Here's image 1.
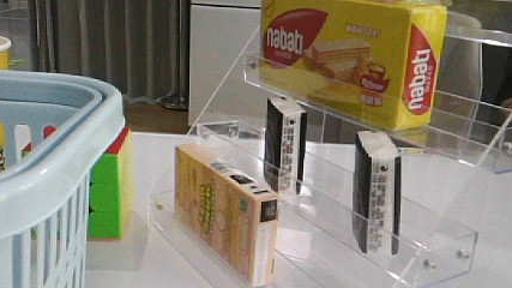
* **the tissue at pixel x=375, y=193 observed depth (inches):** 15.5
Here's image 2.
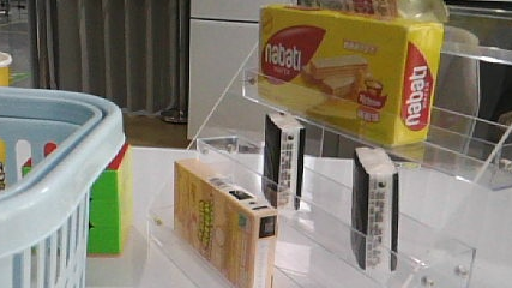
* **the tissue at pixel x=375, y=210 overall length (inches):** 3.3
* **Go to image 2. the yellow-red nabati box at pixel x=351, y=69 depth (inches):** 18.9
